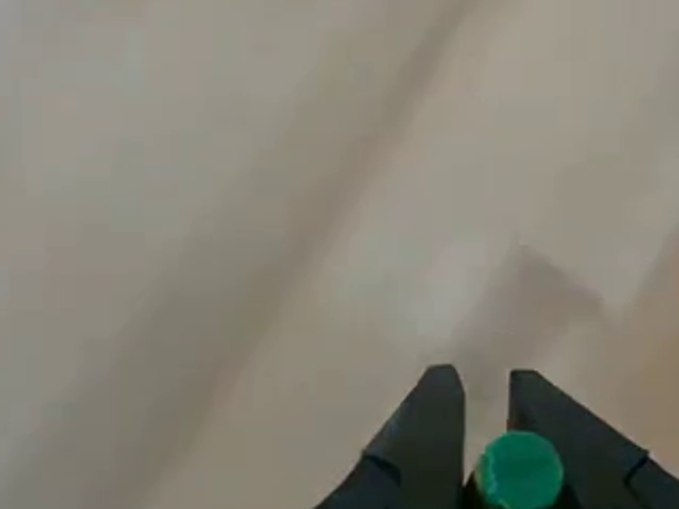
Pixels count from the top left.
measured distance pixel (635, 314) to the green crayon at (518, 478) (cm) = 16.7
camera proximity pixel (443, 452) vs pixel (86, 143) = pixel (443, 452)
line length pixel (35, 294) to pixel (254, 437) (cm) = 7.7
